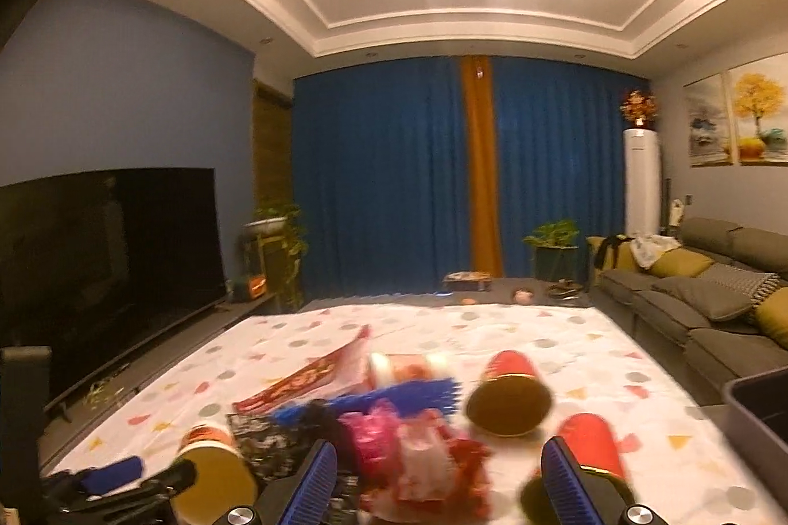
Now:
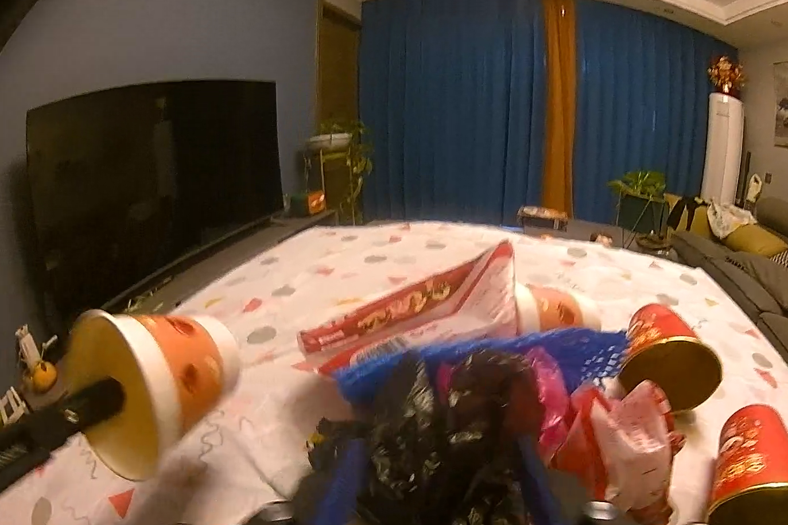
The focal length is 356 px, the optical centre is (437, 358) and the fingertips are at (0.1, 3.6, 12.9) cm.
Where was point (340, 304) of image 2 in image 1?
[267, 382]
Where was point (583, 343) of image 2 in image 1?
[417, 391]
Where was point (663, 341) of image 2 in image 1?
[493, 379]
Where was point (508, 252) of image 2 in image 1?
[366, 332]
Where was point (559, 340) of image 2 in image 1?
[397, 391]
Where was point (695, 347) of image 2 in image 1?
[519, 380]
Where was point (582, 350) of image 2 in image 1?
[419, 396]
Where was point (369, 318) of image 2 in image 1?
[280, 390]
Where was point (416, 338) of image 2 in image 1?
[301, 401]
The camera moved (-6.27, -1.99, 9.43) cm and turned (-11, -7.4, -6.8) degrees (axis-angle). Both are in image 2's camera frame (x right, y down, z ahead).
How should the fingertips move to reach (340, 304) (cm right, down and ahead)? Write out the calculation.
In image 1: (267, 382)
Lens distortion: too large to triangulate
Estimated depth ≈ 36.1 cm
Right of the camera ≈ -10.2 cm
Down from the camera ≈ -5.6 cm
Offset = (right, down, depth) − fingertips = (-10.2, -5.6, 36.1) − (0.1, 3.6, 12.9) = (-10.3, -9.2, 23.2) cm
Would the fingertips close on that exact spot? no
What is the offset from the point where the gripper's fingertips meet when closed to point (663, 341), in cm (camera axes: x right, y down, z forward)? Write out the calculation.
In image 1: (493, 379)
Lens distortion: too large to triangulate
Estimated depth ≈ 20.2 cm
Right of the camera ≈ 15.1 cm
Down from the camera ≈ -1.1 cm
Offset = (right, down, depth) − fingertips = (15.1, -1.1, 20.2) − (0.1, 3.6, 12.9) = (15.0, -4.7, 7.3) cm
Would the fingertips close on that exact spot? no
